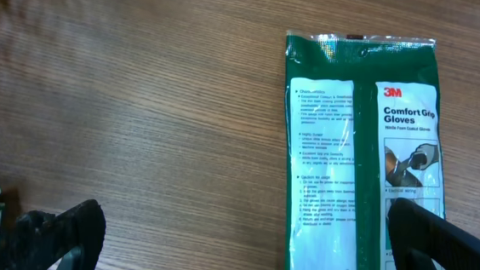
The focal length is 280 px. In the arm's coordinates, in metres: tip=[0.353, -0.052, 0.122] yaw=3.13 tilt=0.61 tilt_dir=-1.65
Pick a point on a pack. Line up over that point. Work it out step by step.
Pack: at (363, 96)
Where the gripper would land: (238, 182)
Error right in the image ≈ 0.104 m
Error up in the image ≈ 0.071 m
Image right, in the arm's axes = (cos(yaw), sin(yaw)) = (cos(3.13), sin(3.13)) = (-1.000, 0.012)
Image up, in the arm's axes = (-sin(yaw), cos(yaw)) = (-0.012, -1.000)
Move = error right × image right + error up × image up = 0.104 × (-1.000, 0.012) + 0.071 × (-0.012, -1.000) = (-0.105, -0.070) m
New position = tip + move = (0.353, -0.052) + (-0.105, -0.070) = (0.248, -0.122) m
Length of the move = √((-0.105)² + (-0.070)²) = 0.126 m
Lined up to begin with (within 0.02 m)? 0.126 ≥ 0.02, so no
